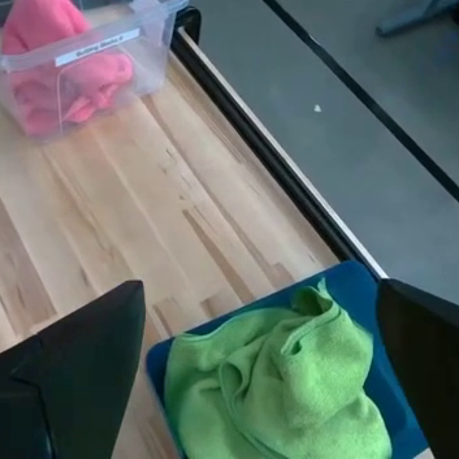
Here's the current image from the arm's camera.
Operator: Please say if the blue bin at (350, 281) is on the left or right of the tool.
Robot: Right.
Operator: how far ahead of the gripper tips is the lime green towel at (265, 399) along its axis
Give it in inches.
Robot: 7.3 in.
Operator: Identify whether the end effector should move up or down in the wrist image to point at the lime green towel at (265, 399).
Robot: Down.
Operator: Estimate the camera's range to the blue bin at (350, 281). Give it in inches.
Robot: 17.8 in.
